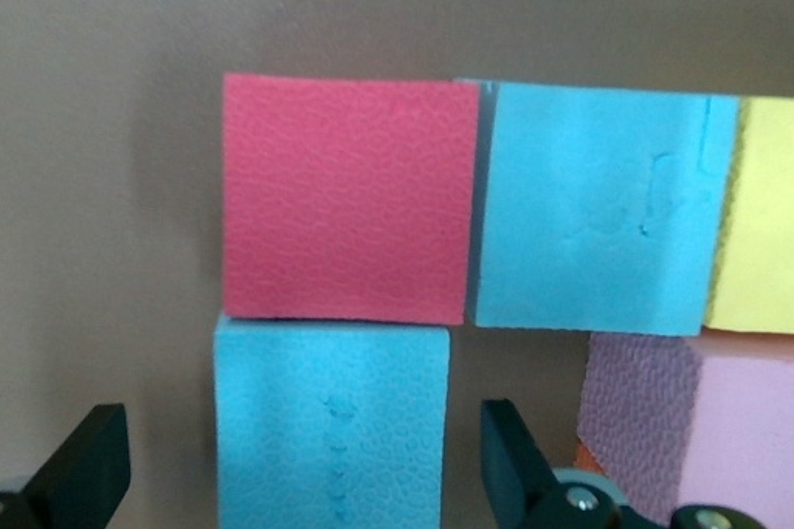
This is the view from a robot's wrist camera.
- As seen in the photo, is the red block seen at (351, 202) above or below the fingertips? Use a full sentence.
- The red block seen at (351, 202) appears above the fingertips in the photo.
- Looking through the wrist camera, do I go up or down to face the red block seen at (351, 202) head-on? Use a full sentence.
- From the wrist cam's viewpoint, getting the tool on the red block seen at (351, 202) means going up.
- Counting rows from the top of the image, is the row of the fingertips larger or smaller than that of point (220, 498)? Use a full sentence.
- The row number is smaller for the fingertips.
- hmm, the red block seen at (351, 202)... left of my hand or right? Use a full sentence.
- Measured against the claw, the red block seen at (351, 202) lies right.
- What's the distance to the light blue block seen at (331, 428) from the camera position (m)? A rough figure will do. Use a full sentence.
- The estimated depth of the light blue block seen at (331, 428) from the camera is 0.15 metres.
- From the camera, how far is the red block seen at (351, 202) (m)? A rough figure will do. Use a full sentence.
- Along the camera's viewing axis, the red block seen at (351, 202) is 0.14 metres out.
